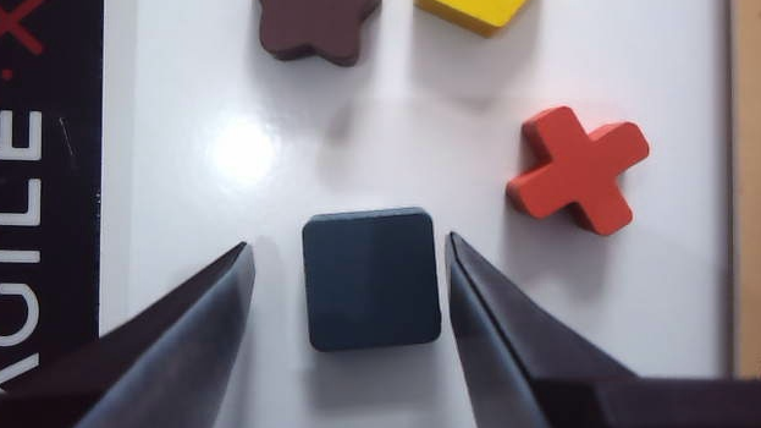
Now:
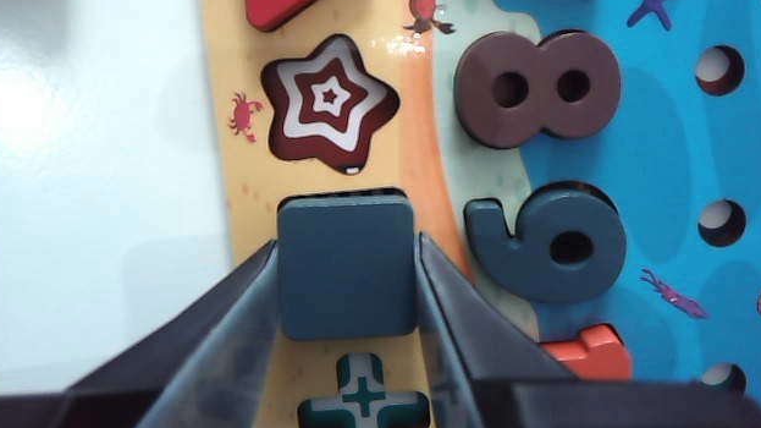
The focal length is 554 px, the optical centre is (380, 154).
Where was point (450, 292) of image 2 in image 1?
on the gripper
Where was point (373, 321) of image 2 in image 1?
moved
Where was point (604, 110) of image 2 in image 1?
out of view
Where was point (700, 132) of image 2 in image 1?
out of view
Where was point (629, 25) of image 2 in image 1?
out of view
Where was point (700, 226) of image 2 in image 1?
out of view
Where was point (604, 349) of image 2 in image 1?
out of view
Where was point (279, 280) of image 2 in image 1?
on the gripper
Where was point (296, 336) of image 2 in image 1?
on the gripper
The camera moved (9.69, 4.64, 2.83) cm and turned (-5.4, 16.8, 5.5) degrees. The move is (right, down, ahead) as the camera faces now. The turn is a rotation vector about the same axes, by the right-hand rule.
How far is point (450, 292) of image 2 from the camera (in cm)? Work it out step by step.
Match in image 1: it moves with the camera, so can't triangulate
Estimated depth ~ 8.9 cm
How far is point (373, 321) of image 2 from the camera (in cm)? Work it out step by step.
Match in image 1: it moved, so can't triangulate
Estimated depth ~ 11.2 cm
